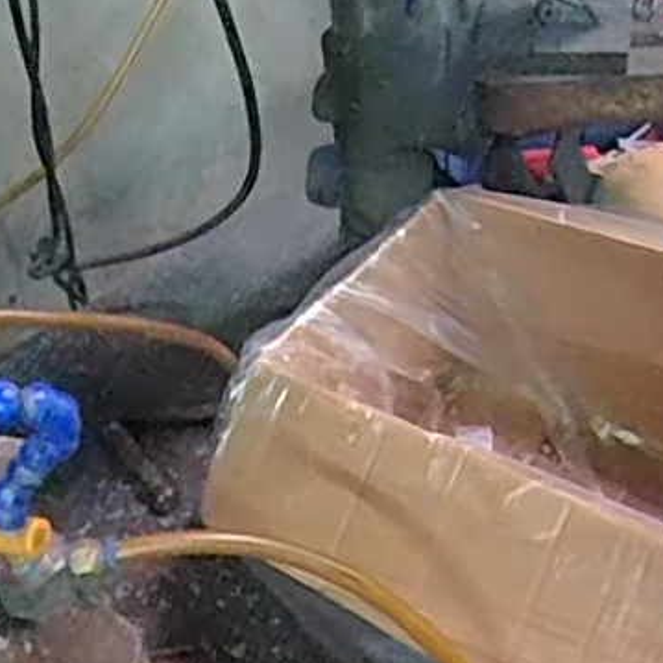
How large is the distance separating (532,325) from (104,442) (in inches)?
16.09

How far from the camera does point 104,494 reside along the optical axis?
969mm

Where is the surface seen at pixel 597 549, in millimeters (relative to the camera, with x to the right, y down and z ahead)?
(154, 126, 607)

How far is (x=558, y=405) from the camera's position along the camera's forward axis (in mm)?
933

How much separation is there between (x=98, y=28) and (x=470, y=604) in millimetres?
903

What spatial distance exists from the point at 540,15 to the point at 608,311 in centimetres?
25.8

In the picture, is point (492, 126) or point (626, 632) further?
point (492, 126)

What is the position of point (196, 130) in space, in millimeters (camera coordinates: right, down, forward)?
(-179, -267, 1390)

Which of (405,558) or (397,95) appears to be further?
(397,95)

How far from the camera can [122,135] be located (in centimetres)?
138.3

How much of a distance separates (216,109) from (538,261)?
640 mm

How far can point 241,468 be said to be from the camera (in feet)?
2.418

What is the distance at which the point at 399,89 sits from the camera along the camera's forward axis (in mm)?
973

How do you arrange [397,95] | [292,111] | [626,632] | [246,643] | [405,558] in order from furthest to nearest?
[292,111], [397,95], [246,643], [405,558], [626,632]

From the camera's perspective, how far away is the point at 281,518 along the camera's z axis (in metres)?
0.704

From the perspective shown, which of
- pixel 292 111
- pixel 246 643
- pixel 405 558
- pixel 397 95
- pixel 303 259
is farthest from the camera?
pixel 292 111

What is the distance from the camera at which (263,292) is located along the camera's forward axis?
124.2cm

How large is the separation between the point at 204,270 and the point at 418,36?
399 millimetres

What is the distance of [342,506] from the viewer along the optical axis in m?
0.690

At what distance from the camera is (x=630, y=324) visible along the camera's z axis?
2.793ft

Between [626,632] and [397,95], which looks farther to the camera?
[397,95]

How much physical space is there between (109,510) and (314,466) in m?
0.319

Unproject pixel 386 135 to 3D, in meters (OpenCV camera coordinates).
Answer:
(0.053, -0.188, 1.000)
